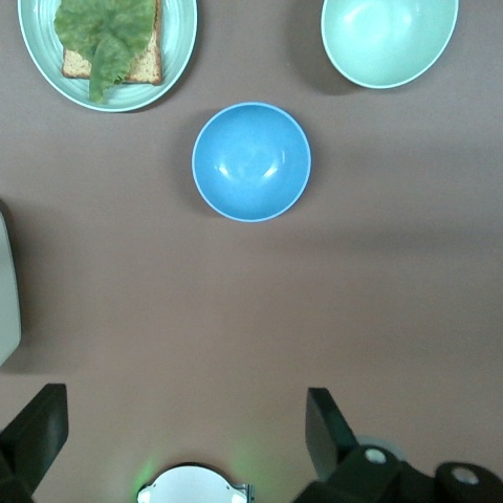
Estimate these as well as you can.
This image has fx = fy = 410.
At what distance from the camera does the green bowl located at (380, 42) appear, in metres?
Approximately 0.455 metres
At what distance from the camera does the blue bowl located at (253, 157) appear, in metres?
Approximately 0.502 metres
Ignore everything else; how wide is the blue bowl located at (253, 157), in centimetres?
Approximately 13.6 centimetres
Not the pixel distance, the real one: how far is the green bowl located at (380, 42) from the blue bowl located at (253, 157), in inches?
Approximately 7.5 inches
